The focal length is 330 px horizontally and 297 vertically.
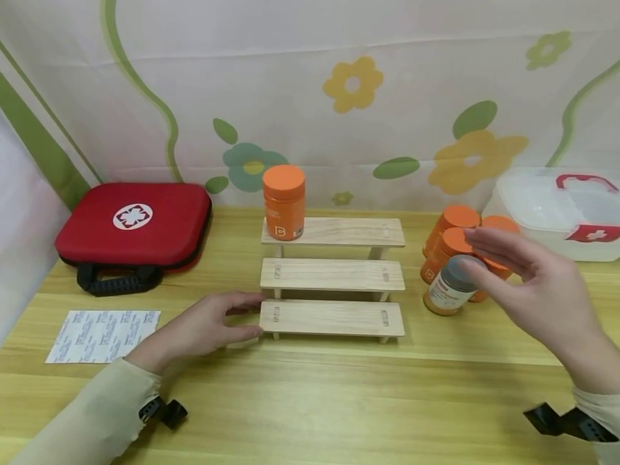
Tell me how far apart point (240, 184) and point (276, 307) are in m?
0.290

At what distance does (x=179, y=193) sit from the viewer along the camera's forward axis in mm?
616

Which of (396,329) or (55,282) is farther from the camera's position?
(55,282)

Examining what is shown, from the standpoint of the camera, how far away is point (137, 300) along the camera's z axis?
1.715 ft

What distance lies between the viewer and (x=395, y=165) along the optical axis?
0.597 meters

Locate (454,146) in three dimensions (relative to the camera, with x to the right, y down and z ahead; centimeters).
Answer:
(23.6, -15.7, 57.5)

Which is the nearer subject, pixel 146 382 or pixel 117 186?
pixel 146 382

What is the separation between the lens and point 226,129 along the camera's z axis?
1.756ft

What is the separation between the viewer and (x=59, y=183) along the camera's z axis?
0.562 metres

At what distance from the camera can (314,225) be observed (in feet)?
1.580

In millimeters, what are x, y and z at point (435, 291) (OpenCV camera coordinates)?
(182, 96, 502)

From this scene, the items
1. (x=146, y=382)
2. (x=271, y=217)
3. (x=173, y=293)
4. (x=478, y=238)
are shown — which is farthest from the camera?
(x=173, y=293)

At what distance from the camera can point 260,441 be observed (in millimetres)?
400

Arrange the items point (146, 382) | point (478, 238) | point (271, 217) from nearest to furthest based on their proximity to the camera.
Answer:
point (146, 382) < point (478, 238) < point (271, 217)

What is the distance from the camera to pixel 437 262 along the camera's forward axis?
0.523 meters

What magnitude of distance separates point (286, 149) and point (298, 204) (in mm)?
191

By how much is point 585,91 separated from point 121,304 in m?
0.778

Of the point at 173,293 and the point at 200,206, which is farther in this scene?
the point at 200,206

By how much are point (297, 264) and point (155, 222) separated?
0.881ft

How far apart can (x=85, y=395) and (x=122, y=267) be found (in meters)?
0.240

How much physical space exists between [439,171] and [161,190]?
0.514m

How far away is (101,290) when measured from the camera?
516mm

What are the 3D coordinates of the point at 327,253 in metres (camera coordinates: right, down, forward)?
(0.028, 0.039, 0.579)
